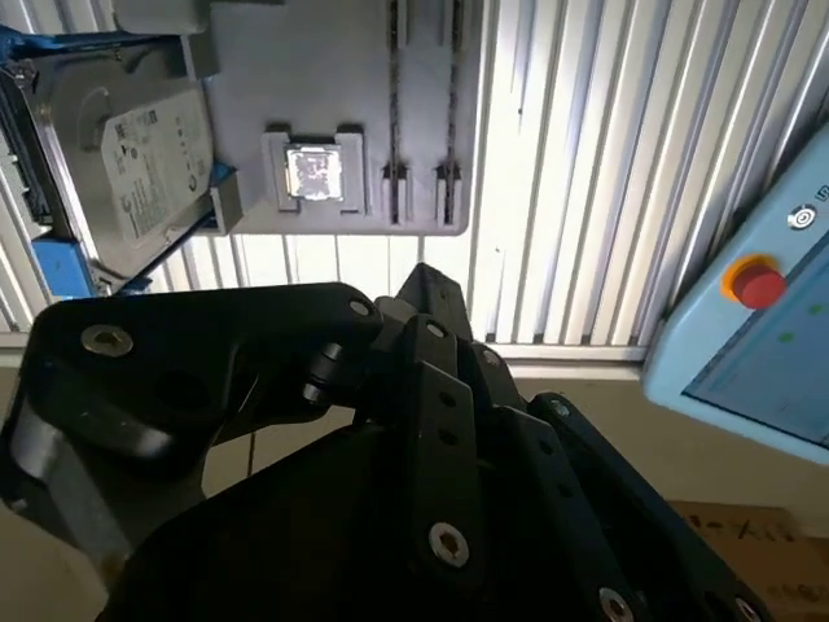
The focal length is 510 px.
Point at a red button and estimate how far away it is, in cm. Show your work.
Position in the image: (758, 288)
Endpoints: (742, 270), (775, 303)
Apparent size = sqrt((775 - 742)^2 + (303 - 270)^2) = 47 px
Physical size: about 3.2 cm
Depth = focal length * physical size / apparent size = 510 * 3.2 / 47 = 34.7 cm
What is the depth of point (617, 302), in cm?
40.8
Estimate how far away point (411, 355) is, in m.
0.104
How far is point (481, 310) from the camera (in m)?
0.412
